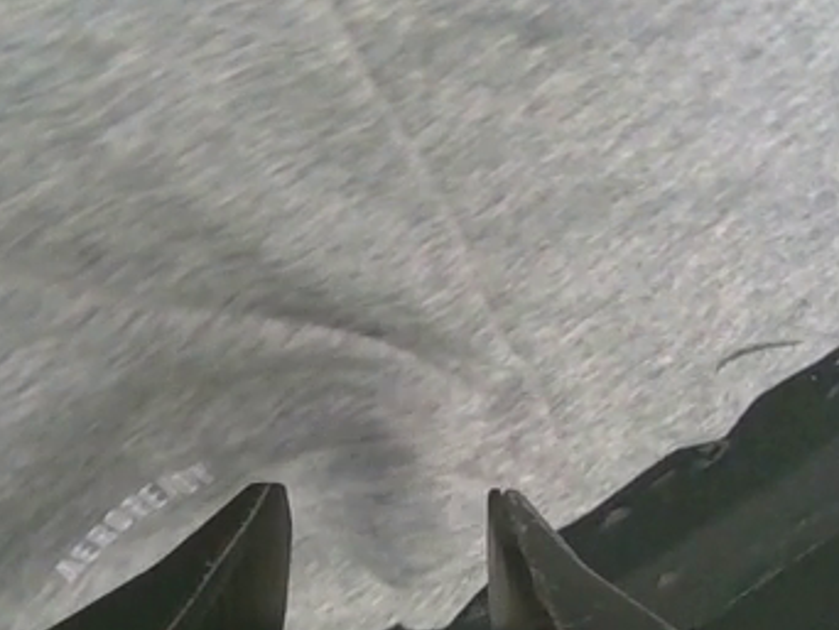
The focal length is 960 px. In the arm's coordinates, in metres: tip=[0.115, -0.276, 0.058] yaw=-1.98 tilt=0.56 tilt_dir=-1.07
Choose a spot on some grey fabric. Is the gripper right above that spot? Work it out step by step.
Grey fabric: pixel (386, 131)
Going straight down, the gripper lands at: (317, 395)
Gap right in the picture ≈ 0.013 m
Gap up in the picture ≈ 0.049 m
Picture right, in the arm's axes = (cos(yaw), sin(yaw)) = (cos(-1.98), sin(-1.98)) = (-0.398, -0.917)
Picture up, in the arm's axes = (-sin(yaw), cos(yaw)) = (0.917, -0.398)
Move = gap right × picture right + gap up × picture up = 0.013 × (-0.398, -0.917) + 0.049 × (0.917, -0.398) = (0.040, -0.031) m
Goal = tip + move = (0.115, -0.276) + (0.040, -0.031) = (0.155, -0.307) m
Distance to move = √(0.040² + (-0.031)²) = 0.051 m
Lined up (within 0.02 m)? 0.051 ≥ 0.02, so no
